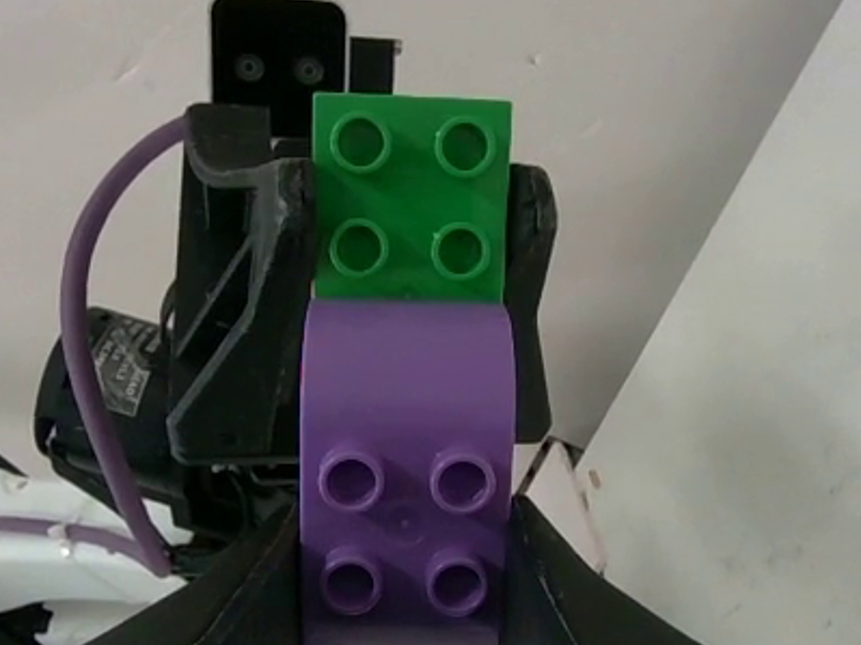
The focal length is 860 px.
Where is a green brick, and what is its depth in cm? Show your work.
Location: (413, 171)
Edges: (407, 296), (412, 98)
Apparent span = √((412 − 407)² + (296 − 98)²) = 198 px
True span ≈ 3.1 cm
Depth = focal length × true span ÷ apparent span = 860 × 3.1 ÷ 198 = 13.5 cm
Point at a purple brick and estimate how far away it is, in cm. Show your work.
Location: (406, 382)
Edges: (301, 483), (510, 483)
Apparent span = 510 − 301 = 209 px
True span ≈ 3.1 cm
Depth = focal length × true span ÷ apparent span = 860 × 3.1 ÷ 209 = 12.8 cm
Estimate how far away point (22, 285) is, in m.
0.658
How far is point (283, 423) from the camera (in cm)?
19.6
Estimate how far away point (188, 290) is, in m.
0.209
